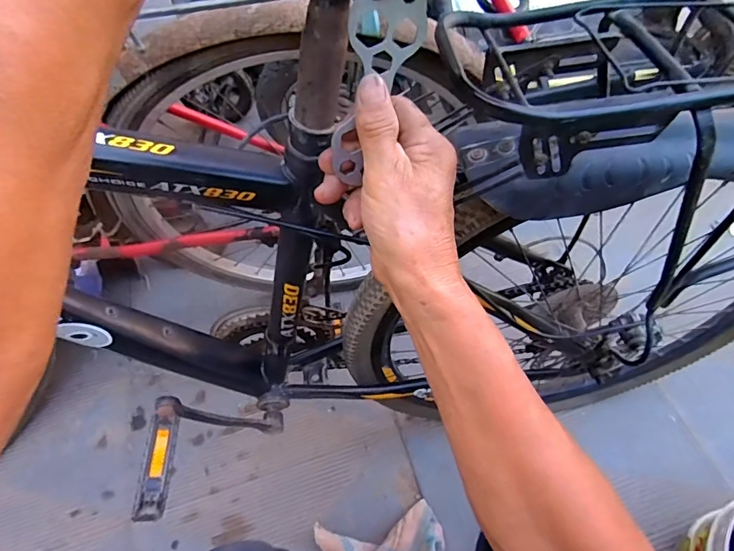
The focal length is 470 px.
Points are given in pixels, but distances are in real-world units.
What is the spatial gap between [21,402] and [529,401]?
0.241 meters

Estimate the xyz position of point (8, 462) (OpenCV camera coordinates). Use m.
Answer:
(-0.653, 0.344, 0.892)

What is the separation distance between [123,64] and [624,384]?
89.7cm

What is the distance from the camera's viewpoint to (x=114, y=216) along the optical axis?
78.3cm

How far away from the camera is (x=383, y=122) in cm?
27.6

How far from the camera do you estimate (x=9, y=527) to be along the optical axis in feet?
2.768

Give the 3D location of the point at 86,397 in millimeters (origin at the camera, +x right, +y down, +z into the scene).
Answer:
(-562, 248, 976)

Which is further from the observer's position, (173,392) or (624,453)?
(173,392)

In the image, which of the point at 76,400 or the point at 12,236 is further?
the point at 76,400

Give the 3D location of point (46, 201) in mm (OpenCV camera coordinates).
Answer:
(-95, -22, 146)

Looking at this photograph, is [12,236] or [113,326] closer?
[12,236]

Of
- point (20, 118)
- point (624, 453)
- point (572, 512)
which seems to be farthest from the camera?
point (624, 453)

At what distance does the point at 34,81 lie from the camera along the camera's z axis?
135mm

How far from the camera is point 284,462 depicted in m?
0.867

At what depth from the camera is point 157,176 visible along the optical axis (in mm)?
344

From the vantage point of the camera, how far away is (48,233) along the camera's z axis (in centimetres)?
14.8

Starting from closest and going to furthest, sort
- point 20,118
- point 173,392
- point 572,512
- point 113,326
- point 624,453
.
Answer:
point 20,118 → point 572,512 → point 113,326 → point 624,453 → point 173,392

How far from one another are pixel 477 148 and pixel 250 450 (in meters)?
0.735

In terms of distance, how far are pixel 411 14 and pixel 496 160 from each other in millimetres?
151

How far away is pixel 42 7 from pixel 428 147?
0.194 m

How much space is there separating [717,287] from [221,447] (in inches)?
34.50

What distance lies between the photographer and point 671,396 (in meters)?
0.835

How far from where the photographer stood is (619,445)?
32.05 inches
